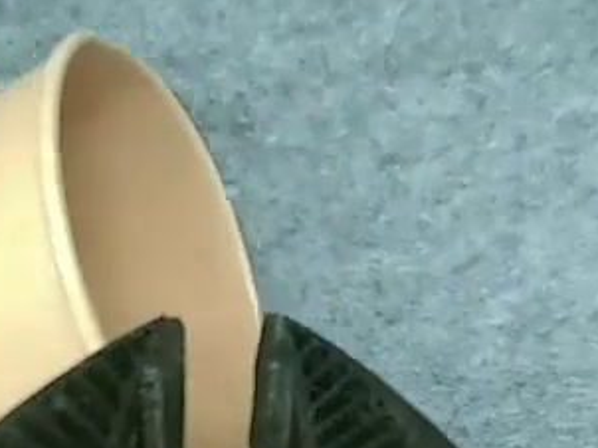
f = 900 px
How far does pixel (x=305, y=141) lie from the point of view of this shot? No need to be exact.

approximately 18 cm

How far does pixel (x=349, y=427) lie from the point of view of this shot? No need to be exact.

approximately 11 cm

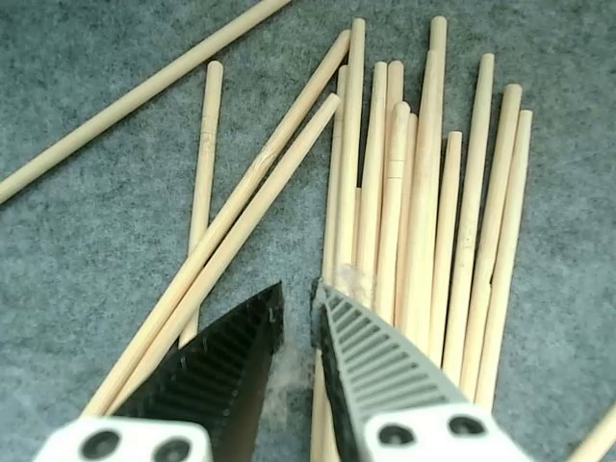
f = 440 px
How far does pixel (x=494, y=18) lie from the point of view of this shot? No need to be exact.

approximately 15 cm

How far does pixel (x=180, y=371) lie from the point of view of this shot? No need to be exact.

approximately 9 cm

